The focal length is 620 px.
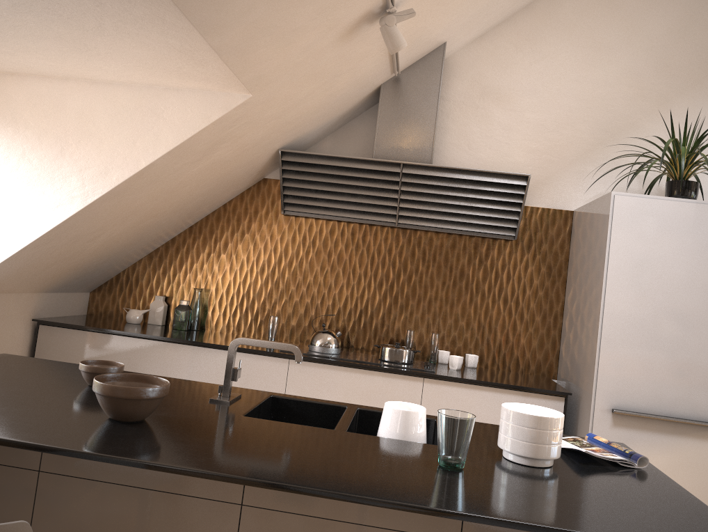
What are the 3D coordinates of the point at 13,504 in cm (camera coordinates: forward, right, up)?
(180, -98, -68)

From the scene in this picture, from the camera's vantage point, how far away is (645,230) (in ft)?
10.3

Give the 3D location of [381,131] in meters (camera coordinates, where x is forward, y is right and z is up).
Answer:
(3.79, 0.17, 0.83)

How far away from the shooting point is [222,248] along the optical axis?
4177 mm

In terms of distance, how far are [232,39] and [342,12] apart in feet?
1.88

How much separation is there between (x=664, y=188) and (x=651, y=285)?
107 centimetres

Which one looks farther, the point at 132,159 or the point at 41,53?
the point at 132,159

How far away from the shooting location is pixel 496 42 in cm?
404

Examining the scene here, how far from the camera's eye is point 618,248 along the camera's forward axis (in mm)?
3161

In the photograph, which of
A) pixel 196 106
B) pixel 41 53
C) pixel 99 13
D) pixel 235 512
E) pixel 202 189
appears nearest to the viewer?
pixel 235 512

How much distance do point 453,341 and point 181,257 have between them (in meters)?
1.91

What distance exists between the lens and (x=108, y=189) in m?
2.95

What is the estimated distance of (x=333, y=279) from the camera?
161 inches

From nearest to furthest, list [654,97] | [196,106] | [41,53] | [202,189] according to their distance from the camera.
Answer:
1. [41,53]
2. [196,106]
3. [202,189]
4. [654,97]

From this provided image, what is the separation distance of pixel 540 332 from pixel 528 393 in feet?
2.27

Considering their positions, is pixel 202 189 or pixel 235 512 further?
pixel 202 189

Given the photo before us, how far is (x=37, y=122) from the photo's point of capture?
3.00 meters

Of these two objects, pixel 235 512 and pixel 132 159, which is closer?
pixel 235 512

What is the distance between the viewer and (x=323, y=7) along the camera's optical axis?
2.51 metres

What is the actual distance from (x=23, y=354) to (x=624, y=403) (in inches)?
131

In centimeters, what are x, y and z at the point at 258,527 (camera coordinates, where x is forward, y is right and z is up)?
(173, -26, -72)

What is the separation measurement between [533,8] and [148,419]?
3.58 m

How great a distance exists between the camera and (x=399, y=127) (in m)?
3.78
